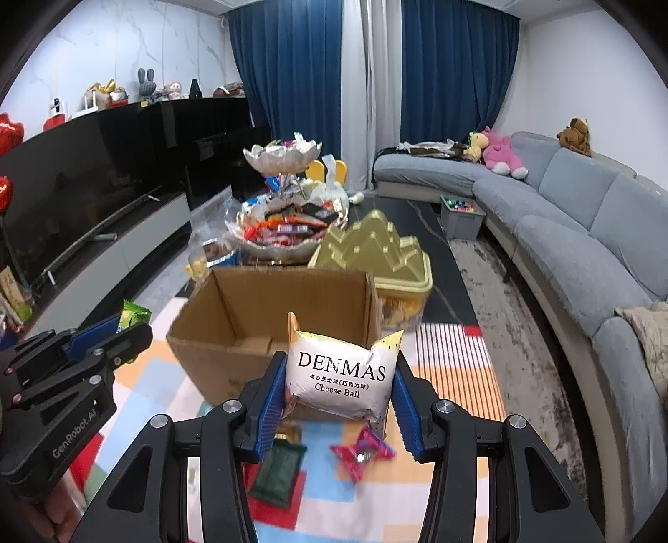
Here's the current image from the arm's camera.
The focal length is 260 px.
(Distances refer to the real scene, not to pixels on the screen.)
As the crow flies, point (293, 69) to point (411, 113) is 1.2 metres.
As the crow flies, point (521, 112) to point (356, 237) is 2.9 metres.
As the crow flies, point (299, 85) to point (368, 148) is 1.0 metres.
The z-distance from the camera to point (521, 112) is 1.7 metres.
